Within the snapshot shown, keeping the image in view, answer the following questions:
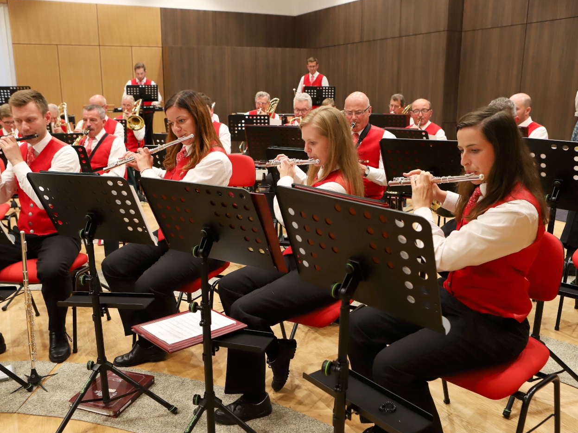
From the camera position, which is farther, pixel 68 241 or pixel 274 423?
pixel 68 241

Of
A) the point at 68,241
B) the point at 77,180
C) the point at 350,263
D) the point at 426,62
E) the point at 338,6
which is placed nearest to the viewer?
the point at 350,263

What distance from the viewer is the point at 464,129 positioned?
5.91ft

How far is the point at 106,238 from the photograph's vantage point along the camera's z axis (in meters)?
2.23

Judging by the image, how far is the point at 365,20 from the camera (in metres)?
10.2

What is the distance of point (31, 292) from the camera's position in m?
3.92

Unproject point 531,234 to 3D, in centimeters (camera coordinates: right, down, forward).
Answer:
(78, 6, 167)

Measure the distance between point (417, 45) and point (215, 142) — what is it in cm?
739

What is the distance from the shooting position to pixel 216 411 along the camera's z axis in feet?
7.68

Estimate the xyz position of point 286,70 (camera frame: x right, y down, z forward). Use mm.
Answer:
(-57, -3333, 11769)

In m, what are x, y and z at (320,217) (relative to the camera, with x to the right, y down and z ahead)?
(0.09, 0.00, 1.51)

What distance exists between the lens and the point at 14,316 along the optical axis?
11.4 feet

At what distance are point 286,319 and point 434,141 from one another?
1.51 meters

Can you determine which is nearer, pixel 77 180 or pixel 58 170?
pixel 77 180

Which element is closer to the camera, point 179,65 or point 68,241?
point 68,241

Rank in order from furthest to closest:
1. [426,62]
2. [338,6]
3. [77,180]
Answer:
[338,6]
[426,62]
[77,180]

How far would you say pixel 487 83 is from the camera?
8.65 meters

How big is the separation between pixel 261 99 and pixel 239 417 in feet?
20.1

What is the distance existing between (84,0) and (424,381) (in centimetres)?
1086

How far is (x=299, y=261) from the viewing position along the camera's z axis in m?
1.69

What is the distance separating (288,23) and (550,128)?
6.79 meters

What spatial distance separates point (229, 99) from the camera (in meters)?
11.2

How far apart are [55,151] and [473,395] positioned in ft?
8.80
